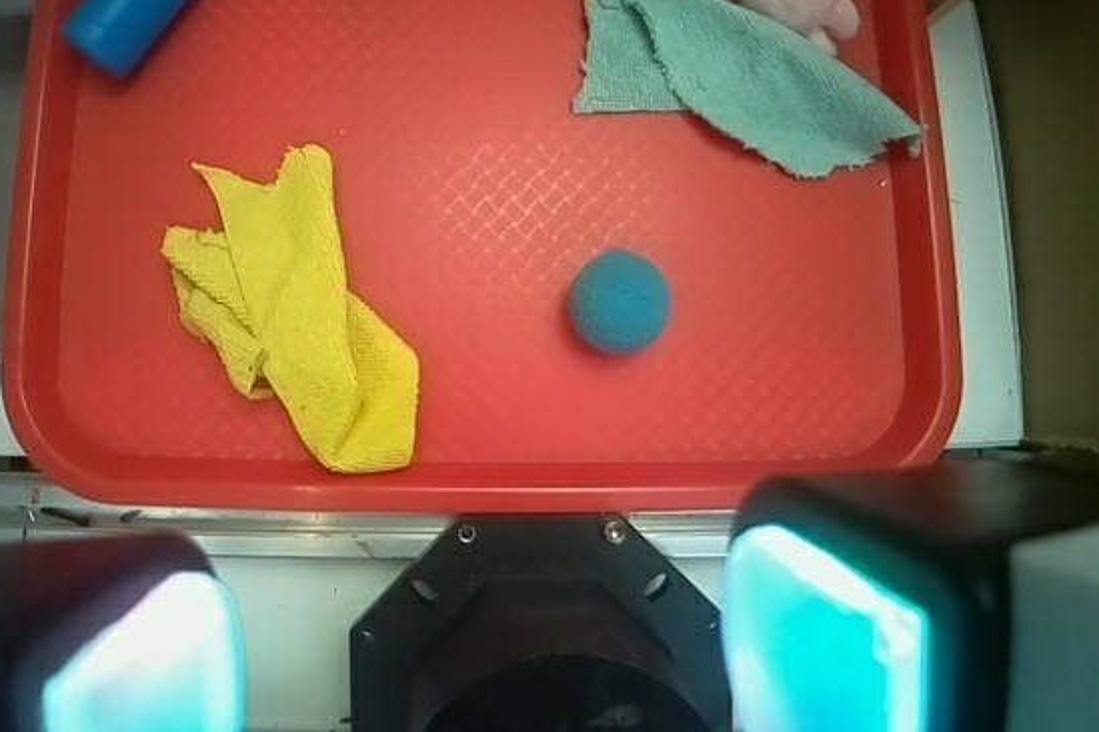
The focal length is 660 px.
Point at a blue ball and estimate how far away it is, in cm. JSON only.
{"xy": [619, 305], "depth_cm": 25.0}
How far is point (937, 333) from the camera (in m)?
0.278
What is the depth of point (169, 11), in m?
0.283
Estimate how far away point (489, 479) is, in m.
0.270
